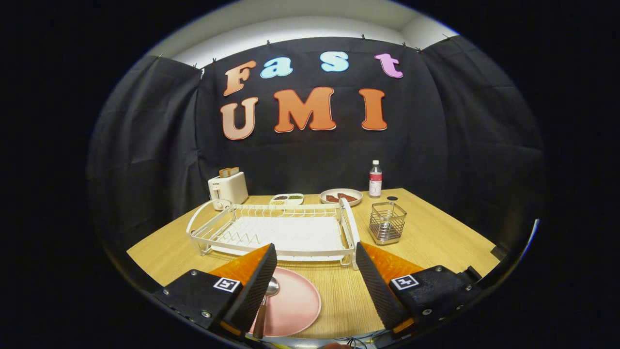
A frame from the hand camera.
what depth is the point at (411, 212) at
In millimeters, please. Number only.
500
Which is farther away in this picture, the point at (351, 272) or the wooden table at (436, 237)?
wooden table at (436, 237)
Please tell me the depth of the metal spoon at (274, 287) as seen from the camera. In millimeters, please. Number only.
213
